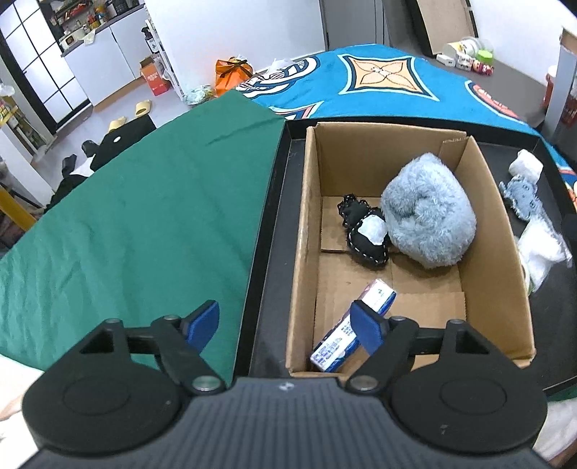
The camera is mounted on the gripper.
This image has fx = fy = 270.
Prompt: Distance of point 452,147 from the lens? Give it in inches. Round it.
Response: 8 inches

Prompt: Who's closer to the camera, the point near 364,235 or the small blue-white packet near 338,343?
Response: the small blue-white packet

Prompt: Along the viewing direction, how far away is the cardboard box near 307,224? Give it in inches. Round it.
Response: 7 inches

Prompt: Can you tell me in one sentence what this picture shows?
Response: A black gripper is positioned over an open cardboard box holding a thick grey roll, a small black object and a blue-and-white packet, with green and patterned blue cloths around it.

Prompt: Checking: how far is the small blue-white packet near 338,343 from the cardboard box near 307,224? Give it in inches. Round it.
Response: 3 inches

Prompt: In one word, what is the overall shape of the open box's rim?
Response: Rectangular

